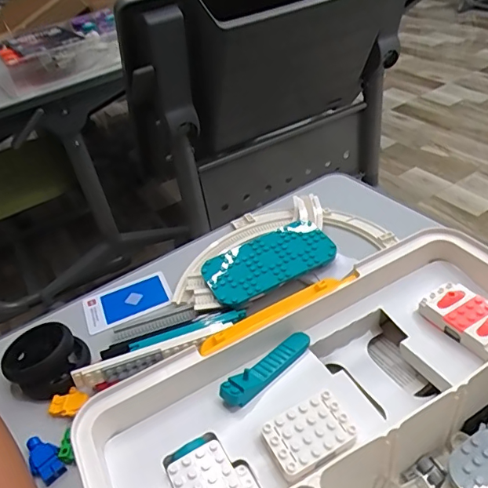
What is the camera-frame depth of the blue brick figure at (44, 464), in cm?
33.9
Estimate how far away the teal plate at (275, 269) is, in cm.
44.6
